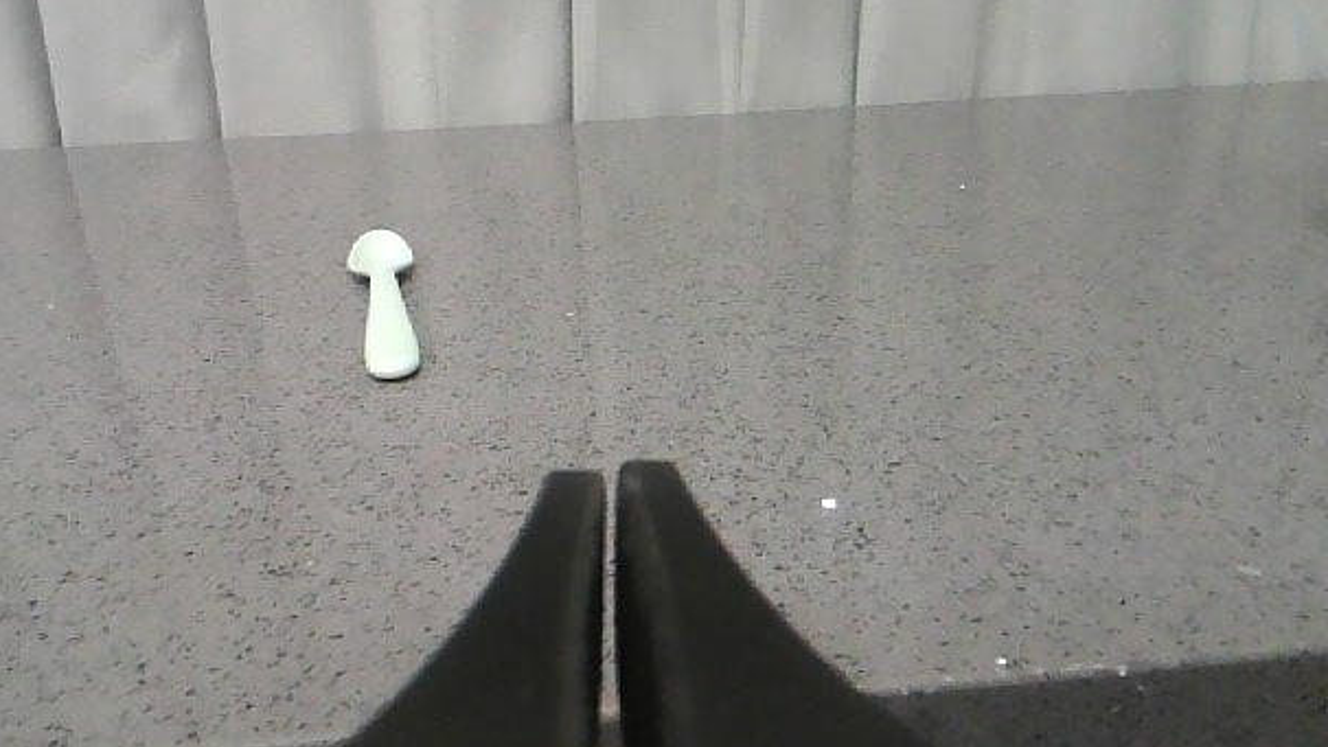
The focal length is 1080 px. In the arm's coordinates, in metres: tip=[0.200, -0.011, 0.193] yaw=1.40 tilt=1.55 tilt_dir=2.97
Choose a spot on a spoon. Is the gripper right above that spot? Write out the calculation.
Spoon: at (384, 303)
Going straight down, the gripper lands: below the image
Gap right in the image ≈ -0.097 m
Gap up in the image ≈ 0.343 m
Image right, in the arm's axes = (cos(yaw), sin(yaw)) = (cos(1.40), sin(1.40)) = (0.170, 0.985)
Image up, in the arm's axes = (-sin(yaw), cos(yaw)) = (-0.985, 0.170)
Move = gap right × image right + gap up × image up = -0.097 × (0.170, 0.985) + 0.343 × (-0.985, 0.170) = (-0.354, -0.037) m
New position = tip + move = (0.200, -0.011) + (-0.354, -0.037) = (-0.154, -0.048) m
Distance to move = √((-0.354)² + (-0.037)²) = 0.356 m
Lined up (within 0.02 m)? 0.356 ≥ 0.02, so no
